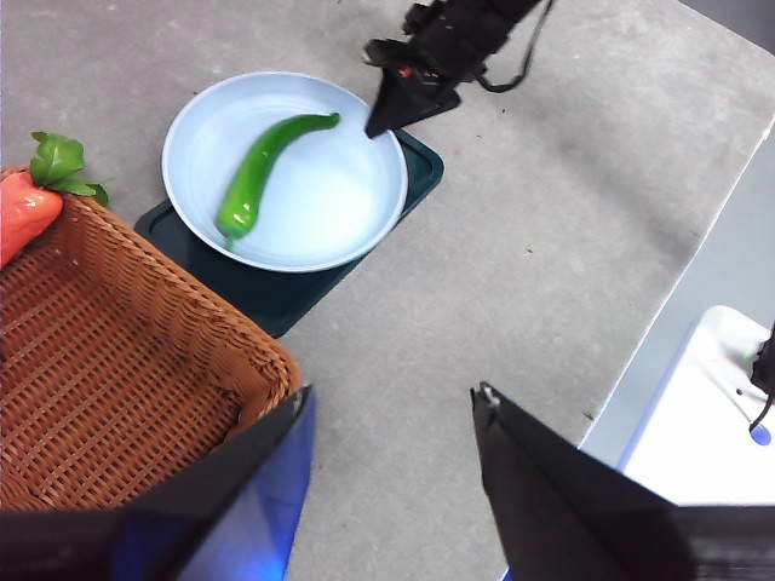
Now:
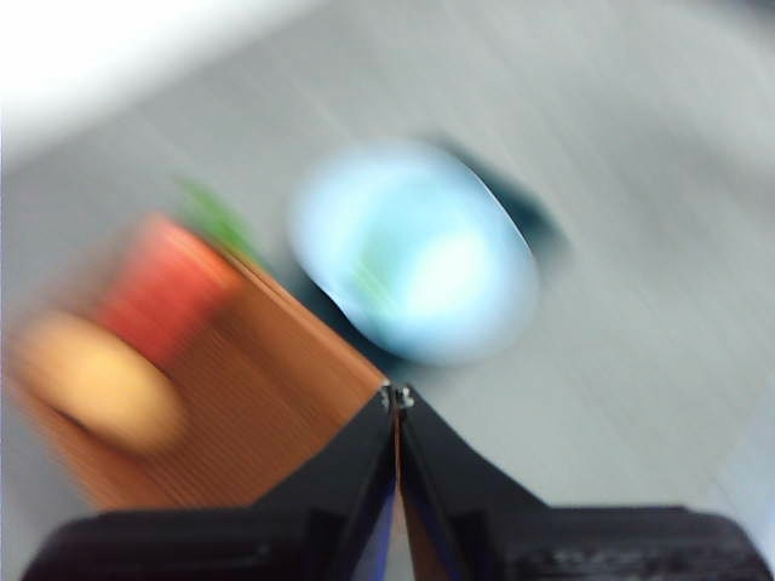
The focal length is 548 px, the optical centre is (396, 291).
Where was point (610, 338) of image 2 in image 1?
[496, 278]
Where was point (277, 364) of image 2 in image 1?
[143, 321]
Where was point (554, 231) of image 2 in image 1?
[441, 172]
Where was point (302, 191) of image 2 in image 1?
[166, 128]
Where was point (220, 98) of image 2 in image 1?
[64, 19]
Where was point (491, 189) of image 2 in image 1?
hidden
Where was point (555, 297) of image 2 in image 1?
[442, 239]
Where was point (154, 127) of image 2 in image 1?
out of view
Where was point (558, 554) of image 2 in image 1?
on the gripper
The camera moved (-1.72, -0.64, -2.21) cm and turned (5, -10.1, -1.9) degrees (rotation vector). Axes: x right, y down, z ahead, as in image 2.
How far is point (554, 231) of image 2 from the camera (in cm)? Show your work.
Match in image 1: (441, 172)
Lens distortion: small
With the camera's turn undone = (441, 172) rotated by (-5, 10.1, 1.9) degrees = (543, 222)
Shift in x = 543 − 554 = -11 px
Pixels from centre = 543 − 396 = 147 px
Depth = (focal length × move right − pixels from centre × move ahead) ÷ shift = (548 × (-1.72) − 147 × (-2.21)) ÷ (-11) = (-942.56 − (-324.87)) ÷ (-11) = -617.69 ÷ (-11) = 56.2 cm
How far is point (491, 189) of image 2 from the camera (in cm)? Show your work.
Match in image 1: hidden, so can't triangulate
Depth ≈ 60.4 cm
